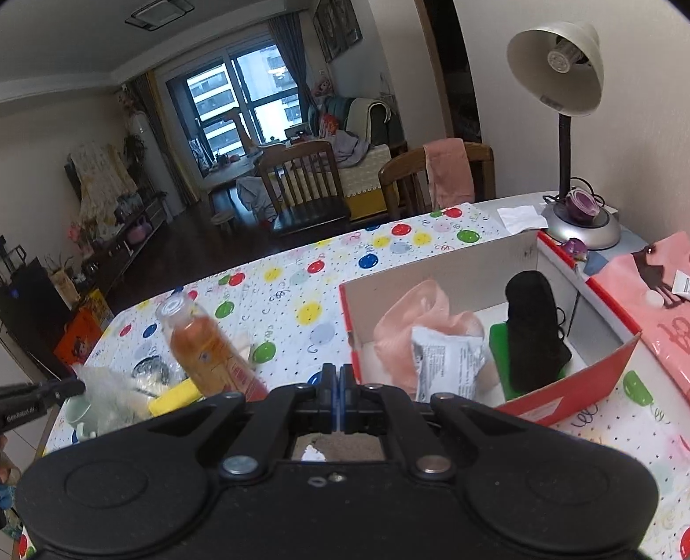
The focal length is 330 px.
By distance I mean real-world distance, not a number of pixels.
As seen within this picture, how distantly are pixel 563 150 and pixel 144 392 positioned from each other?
0.832 meters

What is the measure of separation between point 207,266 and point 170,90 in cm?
316.1

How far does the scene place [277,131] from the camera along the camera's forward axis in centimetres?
433.7

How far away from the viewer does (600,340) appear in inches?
10.59

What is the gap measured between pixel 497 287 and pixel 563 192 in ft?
1.024

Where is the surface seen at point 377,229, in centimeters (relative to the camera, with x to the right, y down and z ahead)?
(7.0, -10.8, 69.1)

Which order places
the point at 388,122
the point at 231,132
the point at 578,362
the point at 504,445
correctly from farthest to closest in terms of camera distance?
the point at 231,132
the point at 388,122
the point at 578,362
the point at 504,445

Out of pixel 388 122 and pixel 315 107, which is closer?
pixel 388 122

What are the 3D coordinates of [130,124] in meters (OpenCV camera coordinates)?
(-2.981, -2.222, 3.479)

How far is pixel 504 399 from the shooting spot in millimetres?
309

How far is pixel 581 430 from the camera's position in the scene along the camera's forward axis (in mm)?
245

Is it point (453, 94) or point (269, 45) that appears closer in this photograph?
point (453, 94)

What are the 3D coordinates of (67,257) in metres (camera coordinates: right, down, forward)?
(-2.578, -0.246, 2.232)

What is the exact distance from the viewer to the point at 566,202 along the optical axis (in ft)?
1.598

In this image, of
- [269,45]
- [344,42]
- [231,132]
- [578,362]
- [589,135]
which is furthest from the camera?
[231,132]

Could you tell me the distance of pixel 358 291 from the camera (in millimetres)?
389

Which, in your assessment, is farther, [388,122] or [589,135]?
[388,122]

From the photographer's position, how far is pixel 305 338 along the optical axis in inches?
18.80

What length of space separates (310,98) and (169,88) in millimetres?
2080

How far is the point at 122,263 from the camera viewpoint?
2.777m

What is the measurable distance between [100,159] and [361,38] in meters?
3.156

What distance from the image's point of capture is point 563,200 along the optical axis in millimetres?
522

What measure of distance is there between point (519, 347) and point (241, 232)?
2.917m
